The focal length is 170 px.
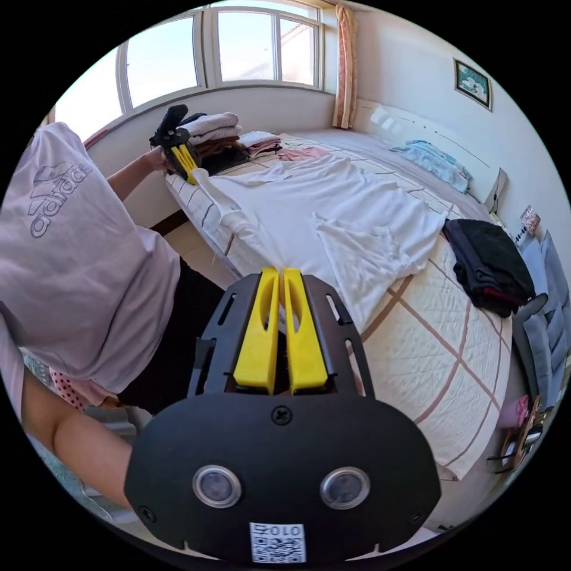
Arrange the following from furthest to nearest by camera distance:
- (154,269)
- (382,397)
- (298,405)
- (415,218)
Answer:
1. (415,218)
2. (154,269)
3. (382,397)
4. (298,405)

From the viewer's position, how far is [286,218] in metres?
0.441

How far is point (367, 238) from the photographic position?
39.3 cm

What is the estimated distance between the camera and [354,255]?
0.363m

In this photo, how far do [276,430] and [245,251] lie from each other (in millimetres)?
422

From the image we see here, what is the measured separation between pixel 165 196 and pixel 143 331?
1624 mm

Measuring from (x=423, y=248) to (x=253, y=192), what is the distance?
590 mm

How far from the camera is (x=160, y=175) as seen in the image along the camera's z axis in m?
1.038

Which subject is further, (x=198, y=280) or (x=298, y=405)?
(x=198, y=280)

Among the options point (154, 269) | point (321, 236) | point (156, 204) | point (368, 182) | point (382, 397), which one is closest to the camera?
point (382, 397)

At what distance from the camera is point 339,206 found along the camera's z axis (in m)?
0.467

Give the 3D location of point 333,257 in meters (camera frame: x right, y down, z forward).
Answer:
(0.106, -0.075, 0.363)

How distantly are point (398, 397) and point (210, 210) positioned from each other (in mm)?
739

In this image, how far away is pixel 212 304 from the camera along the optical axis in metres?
0.399

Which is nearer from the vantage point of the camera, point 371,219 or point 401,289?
point 401,289

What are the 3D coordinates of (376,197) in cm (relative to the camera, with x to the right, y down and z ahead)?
(34.6, -35.7, 53.0)

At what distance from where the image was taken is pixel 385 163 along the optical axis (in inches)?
32.48

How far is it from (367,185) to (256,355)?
784 mm

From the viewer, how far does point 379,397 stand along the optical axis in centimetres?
24.3

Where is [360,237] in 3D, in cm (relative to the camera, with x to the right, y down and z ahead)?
(19.3, -13.8, 39.5)

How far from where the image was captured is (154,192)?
1.107 m

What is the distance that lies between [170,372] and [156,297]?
0.168 m

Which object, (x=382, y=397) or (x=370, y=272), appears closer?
(x=382, y=397)
